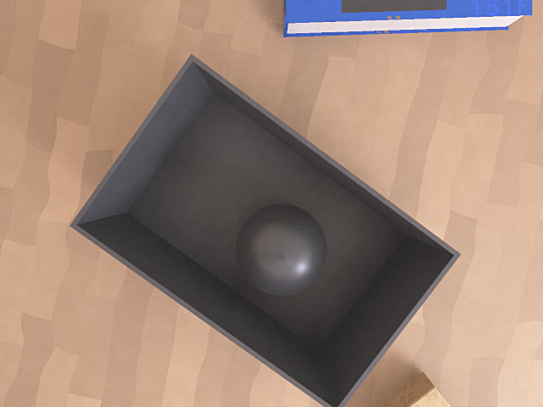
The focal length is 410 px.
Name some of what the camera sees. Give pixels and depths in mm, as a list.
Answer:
- bin [203,207]: 284 mm

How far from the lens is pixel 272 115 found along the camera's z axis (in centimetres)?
20.7

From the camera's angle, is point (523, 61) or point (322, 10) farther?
point (523, 61)

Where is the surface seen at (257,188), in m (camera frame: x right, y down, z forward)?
(-0.010, -0.010, 0.283)

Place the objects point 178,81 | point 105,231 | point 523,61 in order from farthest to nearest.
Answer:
point 523,61
point 105,231
point 178,81

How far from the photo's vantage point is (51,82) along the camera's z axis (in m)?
0.28

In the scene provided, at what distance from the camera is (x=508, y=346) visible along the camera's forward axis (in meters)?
0.29

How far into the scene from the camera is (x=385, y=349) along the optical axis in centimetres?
21.5

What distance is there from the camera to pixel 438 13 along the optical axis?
0.25m

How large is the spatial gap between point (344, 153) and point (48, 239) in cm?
21.3

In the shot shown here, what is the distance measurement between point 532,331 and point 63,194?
1.124 feet

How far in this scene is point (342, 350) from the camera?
25.7cm

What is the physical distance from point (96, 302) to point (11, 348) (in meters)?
0.07

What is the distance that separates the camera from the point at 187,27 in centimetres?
27.9

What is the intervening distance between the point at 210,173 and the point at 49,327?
15.8 cm

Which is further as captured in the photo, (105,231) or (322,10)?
(322,10)

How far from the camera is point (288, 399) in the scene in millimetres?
296

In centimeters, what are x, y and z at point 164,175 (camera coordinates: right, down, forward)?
(-7.3, -1.9, 28.2)
